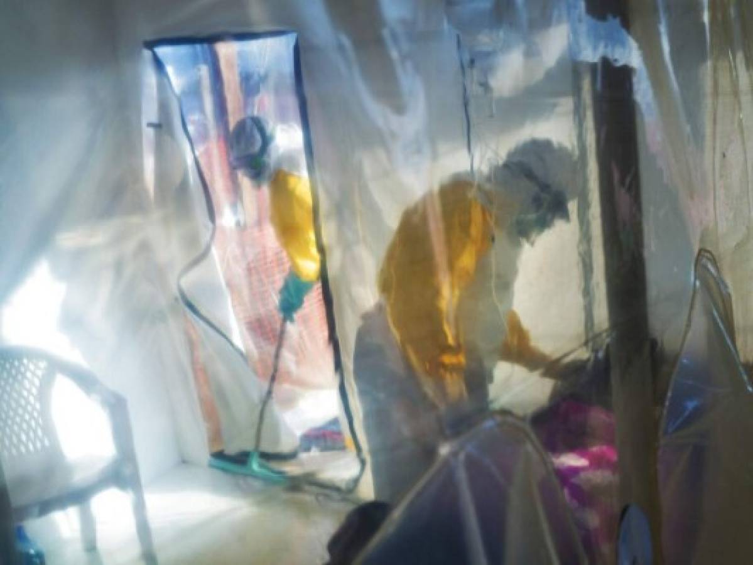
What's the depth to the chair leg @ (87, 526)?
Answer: roughly 4.6 m
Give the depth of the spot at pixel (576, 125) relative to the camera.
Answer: roughly 6.6 m
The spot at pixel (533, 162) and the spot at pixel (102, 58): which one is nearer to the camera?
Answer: the spot at pixel (102, 58)
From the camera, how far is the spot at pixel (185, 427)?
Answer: roughly 4.8 m
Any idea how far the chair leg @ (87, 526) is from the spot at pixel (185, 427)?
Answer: roughly 0.6 m
